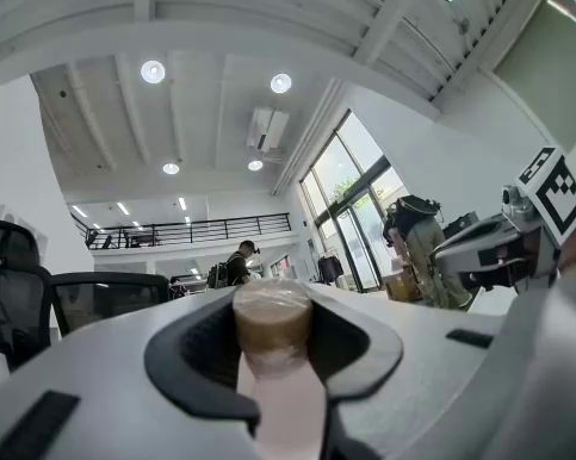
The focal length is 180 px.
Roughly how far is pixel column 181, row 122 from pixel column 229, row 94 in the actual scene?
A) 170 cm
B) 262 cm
A

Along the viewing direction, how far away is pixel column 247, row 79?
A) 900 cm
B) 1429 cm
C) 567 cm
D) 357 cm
D

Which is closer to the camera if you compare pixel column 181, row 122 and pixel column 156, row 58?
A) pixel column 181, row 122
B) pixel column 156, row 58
B

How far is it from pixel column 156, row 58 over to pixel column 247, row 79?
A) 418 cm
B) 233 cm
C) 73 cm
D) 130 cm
B

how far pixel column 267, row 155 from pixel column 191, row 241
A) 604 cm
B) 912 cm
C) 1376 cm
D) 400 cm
D

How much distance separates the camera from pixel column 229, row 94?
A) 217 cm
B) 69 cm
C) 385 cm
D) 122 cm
C

